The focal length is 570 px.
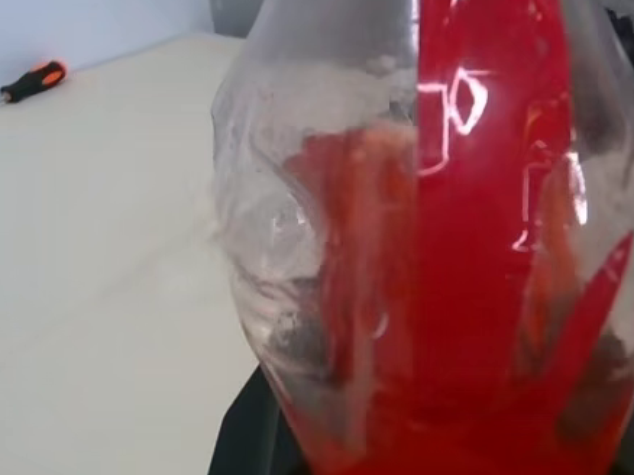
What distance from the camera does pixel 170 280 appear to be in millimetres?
351

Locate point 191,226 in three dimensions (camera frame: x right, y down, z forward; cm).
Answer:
(-8.4, -0.7, 40.1)

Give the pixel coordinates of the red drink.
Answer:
[469,372]

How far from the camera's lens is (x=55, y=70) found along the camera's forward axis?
685 millimetres

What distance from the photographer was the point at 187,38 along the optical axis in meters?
0.844

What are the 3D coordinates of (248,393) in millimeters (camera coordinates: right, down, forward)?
(-9, 20, 73)

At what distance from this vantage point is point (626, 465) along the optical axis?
63mm

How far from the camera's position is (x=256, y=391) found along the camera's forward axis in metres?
0.072

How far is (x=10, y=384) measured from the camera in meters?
0.291

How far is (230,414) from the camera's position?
0.071 m

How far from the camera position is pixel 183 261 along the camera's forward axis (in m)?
0.366
